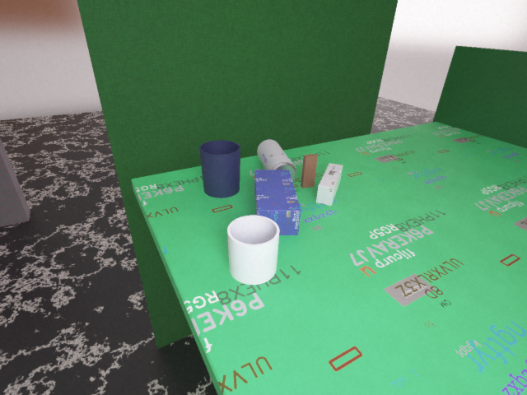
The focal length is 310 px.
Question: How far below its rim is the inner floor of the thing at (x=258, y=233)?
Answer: roughly 5.5 cm

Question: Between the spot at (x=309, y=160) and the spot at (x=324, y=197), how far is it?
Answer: roughly 7.8 cm

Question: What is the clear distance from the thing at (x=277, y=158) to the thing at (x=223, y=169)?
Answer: roughly 5.6 cm

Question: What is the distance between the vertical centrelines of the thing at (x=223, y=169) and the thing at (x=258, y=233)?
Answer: roughly 22.2 cm

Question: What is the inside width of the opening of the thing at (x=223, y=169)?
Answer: roughly 6.6 cm

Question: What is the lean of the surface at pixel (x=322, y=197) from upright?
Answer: roughly 0°

